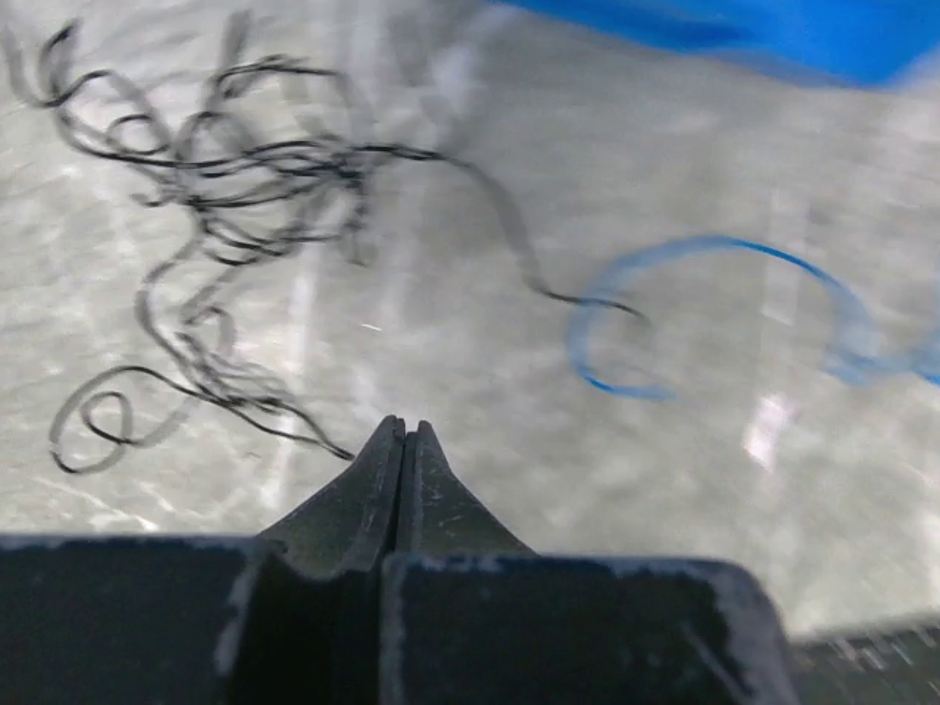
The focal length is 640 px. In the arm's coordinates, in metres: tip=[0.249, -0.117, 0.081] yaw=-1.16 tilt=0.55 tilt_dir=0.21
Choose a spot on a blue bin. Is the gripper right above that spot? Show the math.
Blue bin: at (846, 40)
Where the gripper would land: (393, 331)
Gap right in the image: about 0.098 m
Gap up in the image: about 0.087 m
Image right, in the arm's axes = (cos(yaw), sin(yaw)) = (cos(-1.16), sin(-1.16)) = (0.399, -0.917)
Image up, in the arm's axes = (-sin(yaw), cos(yaw)) = (0.917, 0.399)
Move = gap right * image right + gap up * image up = 0.098 * (0.399, -0.917) + 0.087 * (0.917, 0.399) = (0.119, -0.055) m
Goal = tip + move = (0.249, -0.117) + (0.119, -0.055) = (0.368, -0.172) m
Distance to move = sqrt(0.119^2 + (-0.055)^2) = 0.131 m
Lined up (within 0.02 m)? 0.131 >= 0.02, so no
